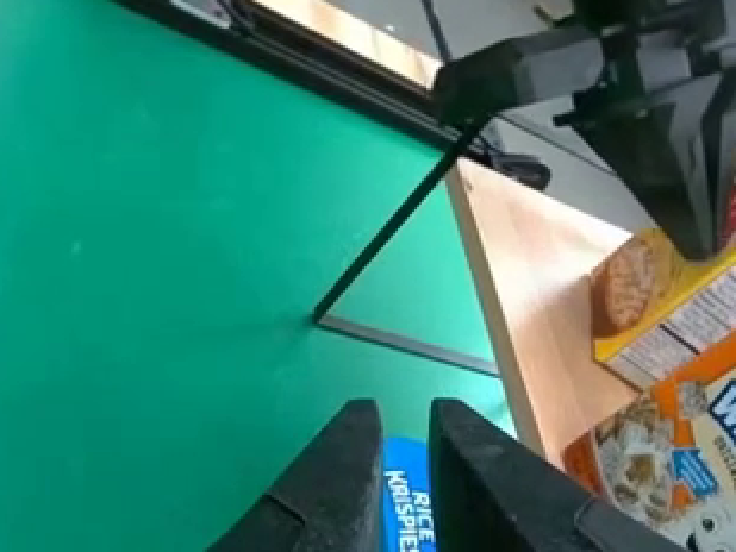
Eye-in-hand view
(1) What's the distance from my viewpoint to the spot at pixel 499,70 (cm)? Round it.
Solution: Depth: 24 cm.
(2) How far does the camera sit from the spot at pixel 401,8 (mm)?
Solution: About 3250 mm.
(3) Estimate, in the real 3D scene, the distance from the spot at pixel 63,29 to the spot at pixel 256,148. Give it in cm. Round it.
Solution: About 15 cm, straight-line.
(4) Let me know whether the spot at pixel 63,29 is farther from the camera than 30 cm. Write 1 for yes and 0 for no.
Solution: 1
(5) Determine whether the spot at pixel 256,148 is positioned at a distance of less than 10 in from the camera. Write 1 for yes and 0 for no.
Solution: 0
